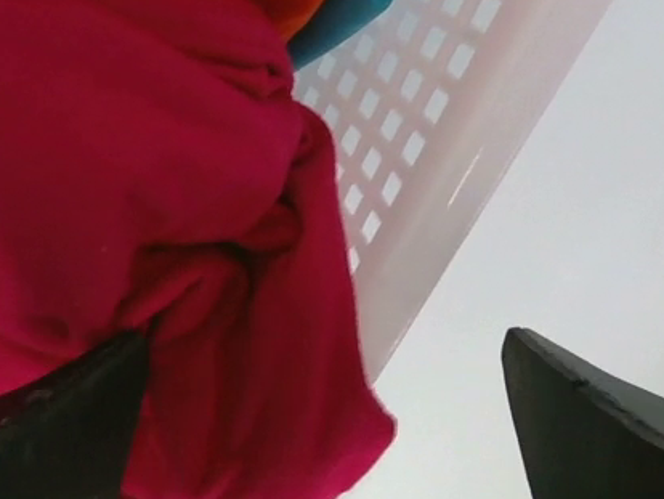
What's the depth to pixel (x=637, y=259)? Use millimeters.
Around 274 millimeters.
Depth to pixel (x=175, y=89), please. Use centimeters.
The depth is 11.1 centimeters.
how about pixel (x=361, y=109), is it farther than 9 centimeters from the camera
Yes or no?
Yes.
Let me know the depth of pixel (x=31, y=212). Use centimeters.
It's roughly 10.9 centimeters from the lens.
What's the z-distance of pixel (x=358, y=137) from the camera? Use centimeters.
That's 15.1 centimeters.
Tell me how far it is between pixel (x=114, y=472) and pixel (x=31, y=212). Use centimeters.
5.6 centimeters
